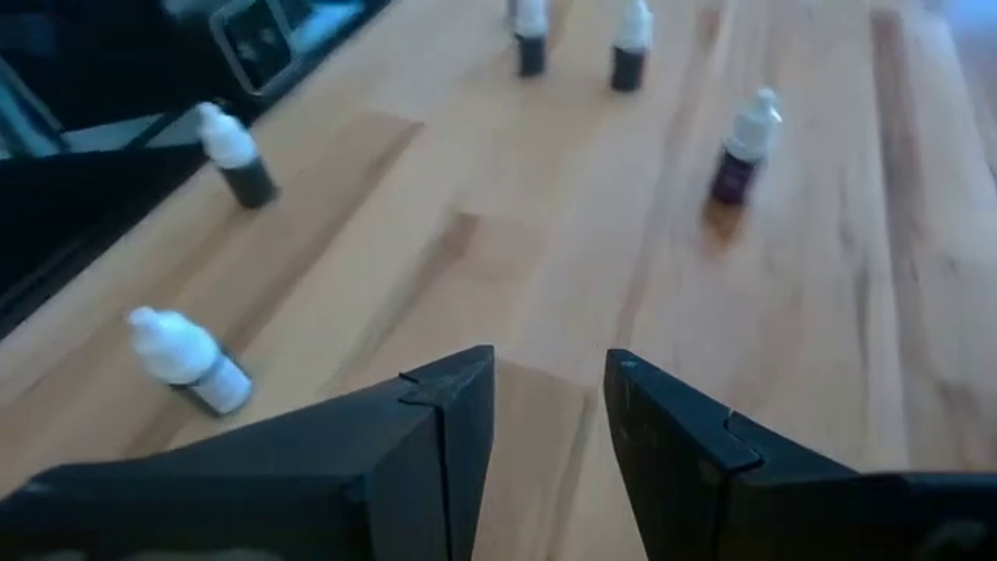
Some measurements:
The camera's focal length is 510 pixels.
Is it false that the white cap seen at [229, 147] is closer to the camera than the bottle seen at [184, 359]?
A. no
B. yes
B.
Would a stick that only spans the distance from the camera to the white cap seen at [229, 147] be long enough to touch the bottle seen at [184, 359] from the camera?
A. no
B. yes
B.
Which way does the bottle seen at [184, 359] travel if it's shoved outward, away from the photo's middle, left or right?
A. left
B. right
A.
